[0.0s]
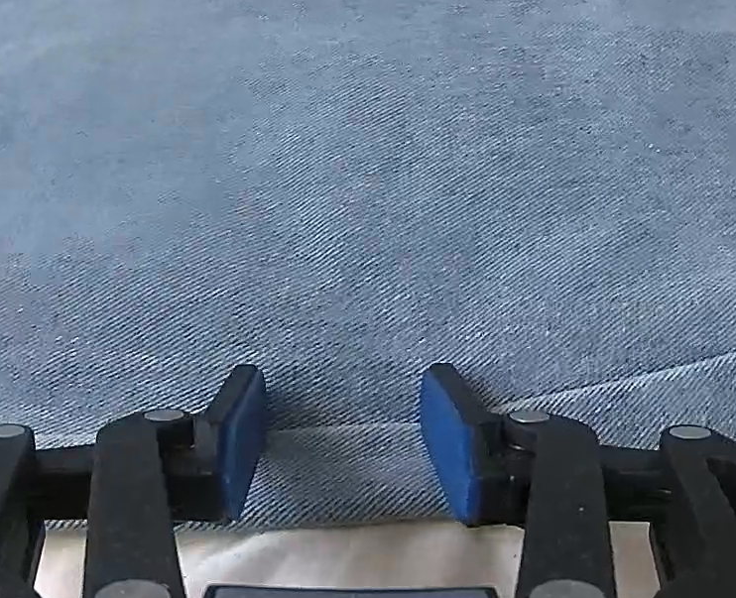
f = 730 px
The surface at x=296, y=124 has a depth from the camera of 7.9 inches.
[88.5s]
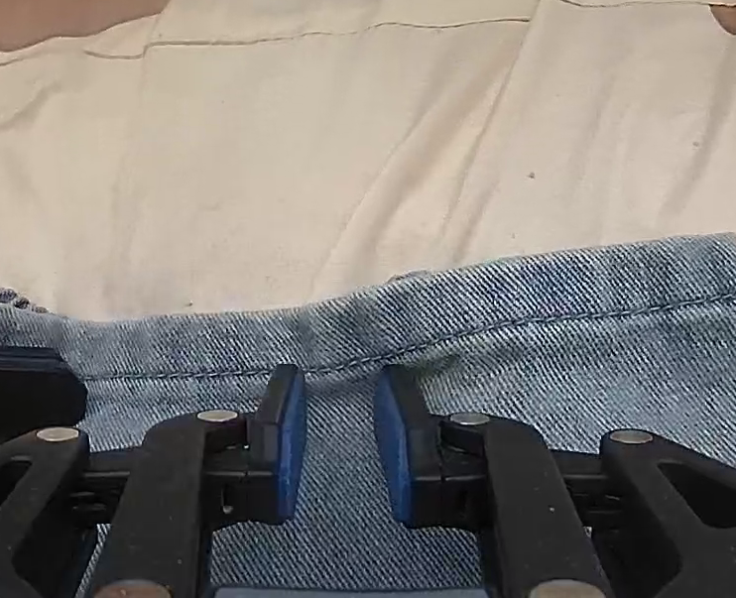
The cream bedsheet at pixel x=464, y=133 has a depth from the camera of 8.9 inches.
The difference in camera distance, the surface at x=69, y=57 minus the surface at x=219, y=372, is 5.0 inches.
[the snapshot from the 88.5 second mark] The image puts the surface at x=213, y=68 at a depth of 10.0 inches.
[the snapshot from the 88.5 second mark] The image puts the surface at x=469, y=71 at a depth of 9.4 inches.
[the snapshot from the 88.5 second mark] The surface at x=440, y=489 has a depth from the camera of 3.5 inches.
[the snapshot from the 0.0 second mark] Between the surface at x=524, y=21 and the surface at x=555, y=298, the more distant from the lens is the surface at x=524, y=21.
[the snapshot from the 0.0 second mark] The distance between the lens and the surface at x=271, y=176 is 7.6 inches.
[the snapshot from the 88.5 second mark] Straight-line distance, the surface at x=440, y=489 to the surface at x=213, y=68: 8.2 inches.
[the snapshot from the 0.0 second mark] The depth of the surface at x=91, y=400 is 6.8 inches.
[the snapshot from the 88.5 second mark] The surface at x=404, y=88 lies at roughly 9.4 inches from the camera.
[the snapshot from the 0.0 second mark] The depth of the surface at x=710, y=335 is 6.3 inches.
